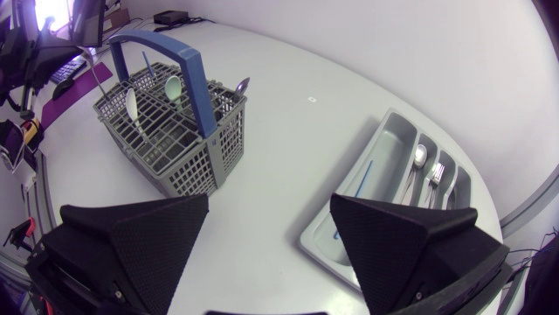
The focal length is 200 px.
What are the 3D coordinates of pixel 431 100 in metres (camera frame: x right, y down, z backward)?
(0.515, -0.152, -0.471)

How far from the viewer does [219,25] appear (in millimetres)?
790

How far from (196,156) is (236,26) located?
0.812m

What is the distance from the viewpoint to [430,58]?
0.402m

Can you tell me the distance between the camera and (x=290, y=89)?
476 mm

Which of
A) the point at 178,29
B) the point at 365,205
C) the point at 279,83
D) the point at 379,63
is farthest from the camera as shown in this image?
the point at 178,29

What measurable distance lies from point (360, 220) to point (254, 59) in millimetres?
584

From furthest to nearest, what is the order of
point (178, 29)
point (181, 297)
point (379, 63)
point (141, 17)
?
point (141, 17), point (178, 29), point (379, 63), point (181, 297)

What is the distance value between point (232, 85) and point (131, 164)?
0.975ft

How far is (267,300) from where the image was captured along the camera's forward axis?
19.6cm

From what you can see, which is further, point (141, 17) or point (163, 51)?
point (141, 17)

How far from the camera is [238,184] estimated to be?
30.1 centimetres

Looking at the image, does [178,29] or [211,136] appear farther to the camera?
[178,29]

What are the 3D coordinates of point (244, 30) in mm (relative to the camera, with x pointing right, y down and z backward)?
(-117, -516, -761)

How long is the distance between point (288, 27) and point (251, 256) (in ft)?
2.389

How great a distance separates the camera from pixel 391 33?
17.43 inches

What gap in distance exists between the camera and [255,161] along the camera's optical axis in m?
0.332

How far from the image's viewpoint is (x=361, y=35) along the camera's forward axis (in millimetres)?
510

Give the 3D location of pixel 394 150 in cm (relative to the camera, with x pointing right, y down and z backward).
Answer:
(27.0, 0.7, -37.8)

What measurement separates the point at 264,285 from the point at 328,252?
0.099m

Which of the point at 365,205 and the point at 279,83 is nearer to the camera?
the point at 365,205

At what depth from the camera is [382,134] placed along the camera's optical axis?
0.404m

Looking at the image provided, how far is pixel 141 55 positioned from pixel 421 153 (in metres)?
0.927
